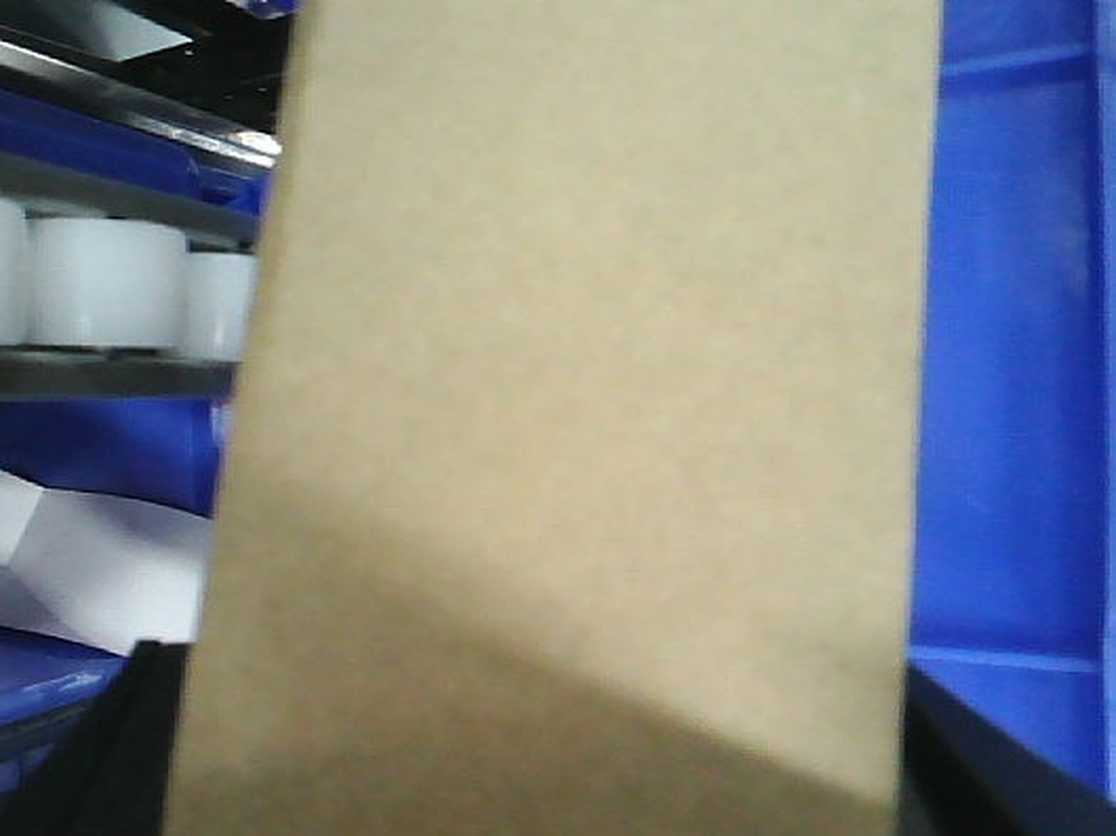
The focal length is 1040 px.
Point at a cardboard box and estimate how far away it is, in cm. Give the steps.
Pixel: (573, 373)
Edges: (231, 439), (914, 476)
Size in the image = √((914 - 231)² + (476 - 439)²) = 684 px
Physical size ≈ 5.2 cm
Distance from the camera = focal length × physical size / size in the image = 1040 × 5.2 / 684 = 7.9 cm
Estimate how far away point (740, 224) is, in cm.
8.0
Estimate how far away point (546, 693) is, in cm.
7.8
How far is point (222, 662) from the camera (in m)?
0.079
